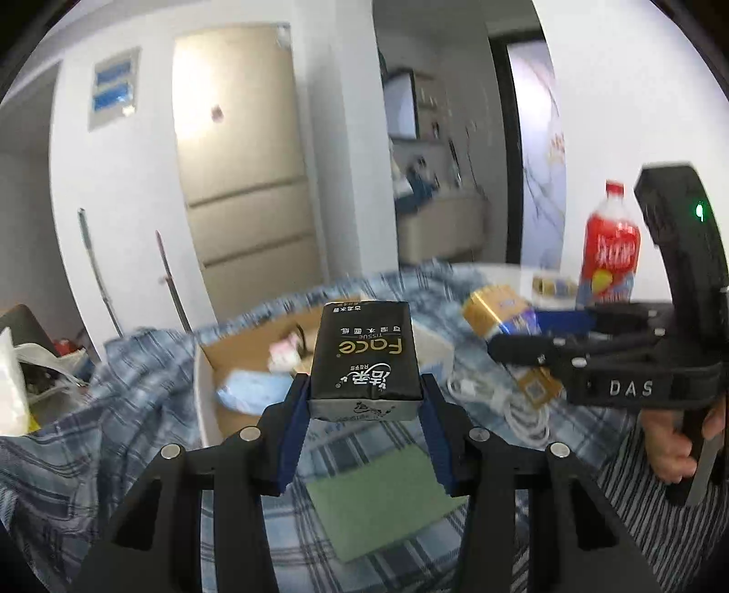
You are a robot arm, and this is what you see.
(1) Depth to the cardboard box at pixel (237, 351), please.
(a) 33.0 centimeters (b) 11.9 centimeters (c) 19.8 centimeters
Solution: a
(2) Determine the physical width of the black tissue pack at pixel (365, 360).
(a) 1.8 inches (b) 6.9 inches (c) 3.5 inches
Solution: a
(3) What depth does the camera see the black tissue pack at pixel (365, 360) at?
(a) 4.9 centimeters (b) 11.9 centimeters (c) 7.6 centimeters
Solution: b
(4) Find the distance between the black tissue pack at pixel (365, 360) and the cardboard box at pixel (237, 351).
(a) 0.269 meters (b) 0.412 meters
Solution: a
